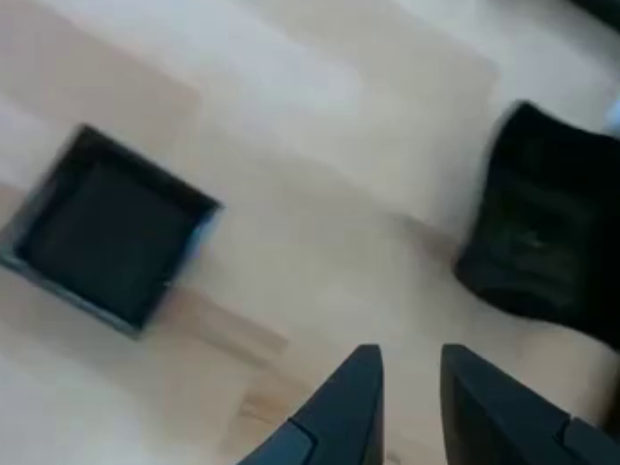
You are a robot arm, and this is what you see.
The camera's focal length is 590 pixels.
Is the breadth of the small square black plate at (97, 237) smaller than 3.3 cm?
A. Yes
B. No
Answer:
B.
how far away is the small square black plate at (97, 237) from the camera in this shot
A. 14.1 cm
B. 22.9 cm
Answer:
B.
